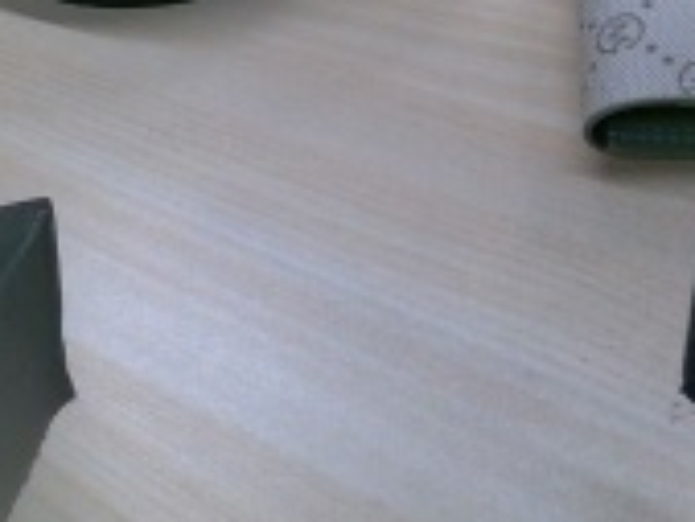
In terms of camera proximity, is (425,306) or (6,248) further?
(425,306)

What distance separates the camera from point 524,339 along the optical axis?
159 mm

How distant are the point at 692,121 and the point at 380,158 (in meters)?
0.059

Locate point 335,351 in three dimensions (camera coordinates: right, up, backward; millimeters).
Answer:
(-3, -16, -164)

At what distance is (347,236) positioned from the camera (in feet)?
0.574

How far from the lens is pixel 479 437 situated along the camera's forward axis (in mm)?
152

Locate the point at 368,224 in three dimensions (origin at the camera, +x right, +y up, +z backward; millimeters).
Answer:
(4, 7, -176)

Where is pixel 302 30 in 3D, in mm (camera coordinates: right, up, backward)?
(-11, 53, -203)

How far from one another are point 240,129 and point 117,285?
0.043 meters

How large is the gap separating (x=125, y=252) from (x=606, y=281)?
0.093 metres

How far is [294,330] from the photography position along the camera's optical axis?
0.549 feet

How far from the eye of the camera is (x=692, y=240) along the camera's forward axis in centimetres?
16.3

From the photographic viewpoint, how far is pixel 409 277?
0.553ft

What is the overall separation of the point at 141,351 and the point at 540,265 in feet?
0.250

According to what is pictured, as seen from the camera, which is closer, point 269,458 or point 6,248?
point 6,248

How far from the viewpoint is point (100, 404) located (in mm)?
166

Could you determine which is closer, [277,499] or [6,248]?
[6,248]

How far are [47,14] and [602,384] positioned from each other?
0.161m

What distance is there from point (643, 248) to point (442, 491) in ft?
0.186

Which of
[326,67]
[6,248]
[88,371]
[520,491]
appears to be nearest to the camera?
[6,248]

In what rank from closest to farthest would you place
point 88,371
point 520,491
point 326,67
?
point 520,491 → point 88,371 → point 326,67

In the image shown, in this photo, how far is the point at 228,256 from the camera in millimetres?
177

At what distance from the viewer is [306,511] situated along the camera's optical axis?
0.151m
